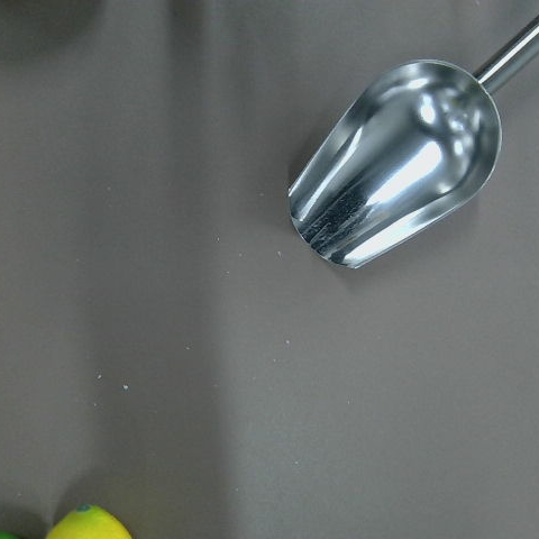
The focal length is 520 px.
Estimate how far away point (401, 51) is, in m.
0.367
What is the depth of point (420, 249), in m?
0.370
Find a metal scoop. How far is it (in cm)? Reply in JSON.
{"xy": [411, 152], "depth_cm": 34.4}
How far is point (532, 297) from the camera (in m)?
0.374
